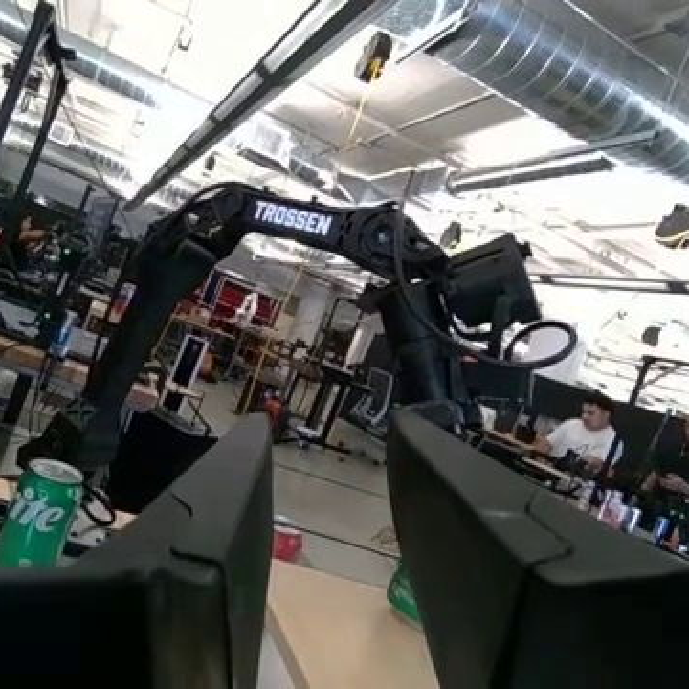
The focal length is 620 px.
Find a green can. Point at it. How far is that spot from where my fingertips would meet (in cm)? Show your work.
Where the fingertips would meet: at (322, 448), depth ≈ 10.9 cm
Green can: at (44, 506), depth ≈ 60.3 cm
Ahead = object depth - fingertip depth = 60.3 - 10.9 = 49.4 cm
Right of the fingertips ≈ -22.3 cm
Down from the fingertips ≈ 14.1 cm
Distance = √(ahead² + right² + down²) = √(49.4² + (-22.3)² + 14.1²) = 56.0 cm
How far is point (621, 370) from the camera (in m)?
5.002
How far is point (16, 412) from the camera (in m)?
3.062
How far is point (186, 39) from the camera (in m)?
4.279
